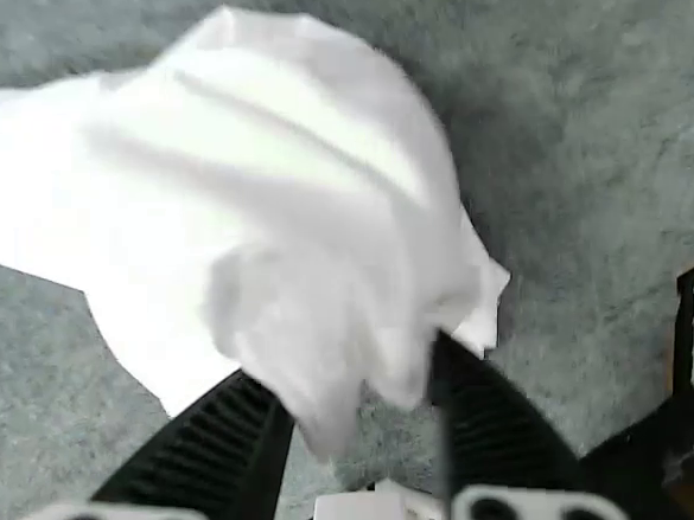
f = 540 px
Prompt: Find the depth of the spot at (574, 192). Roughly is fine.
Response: about 23 centimetres

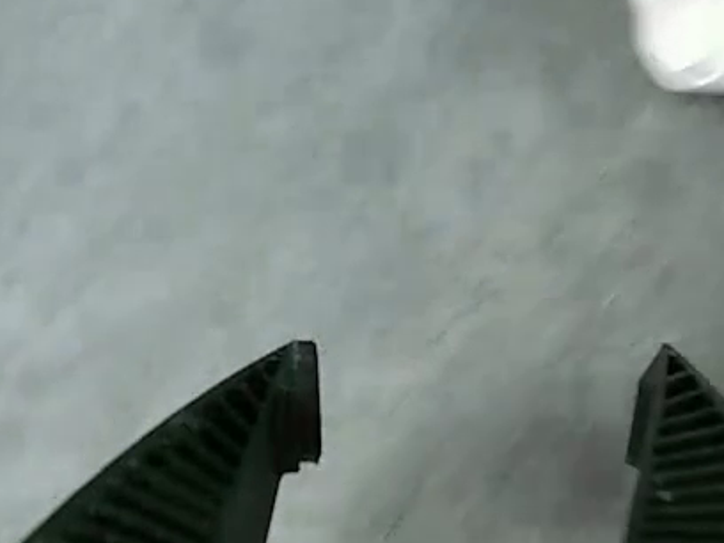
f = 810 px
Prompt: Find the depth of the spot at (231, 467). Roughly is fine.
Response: about 10 centimetres

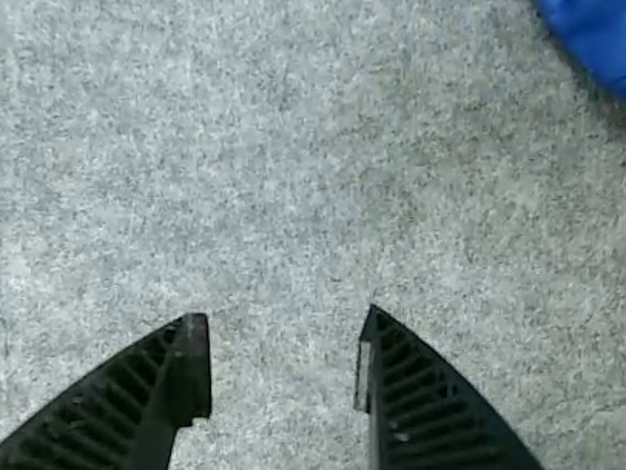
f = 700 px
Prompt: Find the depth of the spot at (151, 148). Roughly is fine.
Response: about 20 centimetres

